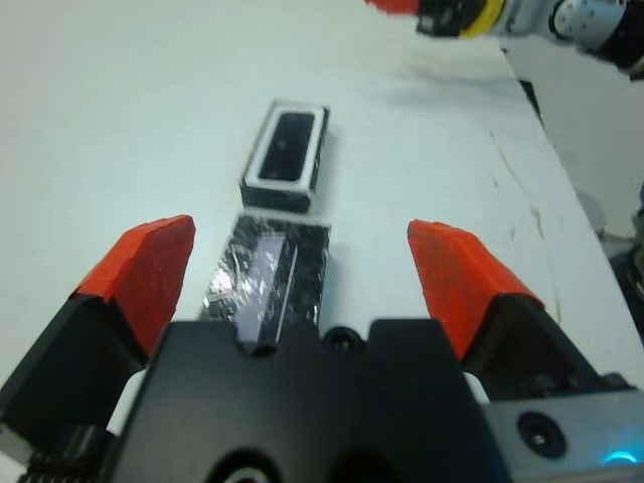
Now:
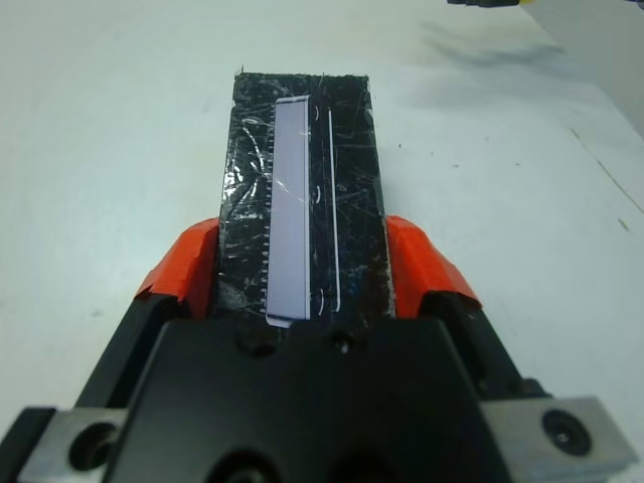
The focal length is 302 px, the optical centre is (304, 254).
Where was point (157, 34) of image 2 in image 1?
[236, 51]
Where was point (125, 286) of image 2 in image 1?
[203, 173]
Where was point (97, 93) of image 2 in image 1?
[196, 83]
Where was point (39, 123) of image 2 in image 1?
[163, 95]
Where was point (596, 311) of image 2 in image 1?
[449, 220]
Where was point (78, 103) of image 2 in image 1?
[185, 87]
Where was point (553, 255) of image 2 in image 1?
[438, 193]
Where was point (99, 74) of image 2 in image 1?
[198, 72]
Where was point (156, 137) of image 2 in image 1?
[227, 110]
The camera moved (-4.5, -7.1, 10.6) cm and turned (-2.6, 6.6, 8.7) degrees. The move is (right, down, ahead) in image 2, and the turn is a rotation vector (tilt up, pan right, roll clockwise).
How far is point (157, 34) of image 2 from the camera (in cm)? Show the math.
In image 1: (236, 51)
Lens distortion: small
Corrected for the turn = (236, 51) rotated by (2.6, -6.6, -8.7) degrees = (162, 38)
Disparity in x = 162 − 157 = 5 px, too small to triangulate
Estimated depth ≈ 24.2 cm
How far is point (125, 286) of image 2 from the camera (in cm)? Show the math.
In image 1: (203, 173)
Lens distortion: small
Corrected for the turn = (203, 173) rotated by (2.6, -6.6, -8.7) degrees = (148, 174)
Disparity in y = 174 − 286 = -112 px
Pixels from centre = 174 − 254 = -80 px
Depth = (focal length × move down − pixels from centre × move ahead) ÷ disparity = (302 × (-7.1) − (-80) × 10.6) ÷ (-112) = (-2144.2 − (-848)) ÷ (-112) = -1296.2 ÷ (-112) = 11.6 cm
